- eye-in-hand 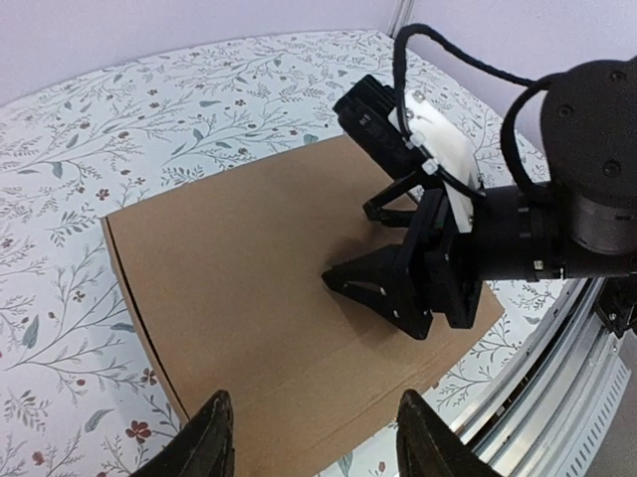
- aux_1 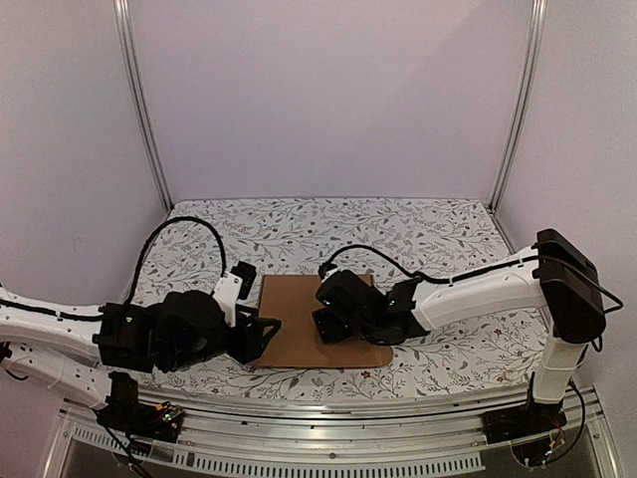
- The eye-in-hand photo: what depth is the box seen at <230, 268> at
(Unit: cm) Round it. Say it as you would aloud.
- Twenty-three centimetres
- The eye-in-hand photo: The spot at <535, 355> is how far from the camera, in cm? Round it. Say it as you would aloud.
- Thirty centimetres
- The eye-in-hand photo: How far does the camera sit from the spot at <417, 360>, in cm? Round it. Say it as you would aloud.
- Twenty-two centimetres
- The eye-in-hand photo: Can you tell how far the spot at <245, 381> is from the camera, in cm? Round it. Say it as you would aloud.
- Nineteen centimetres
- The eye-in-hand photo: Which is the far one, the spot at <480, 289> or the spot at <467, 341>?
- The spot at <467, 341>
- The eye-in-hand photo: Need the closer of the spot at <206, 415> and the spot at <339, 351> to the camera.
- The spot at <206, 415>
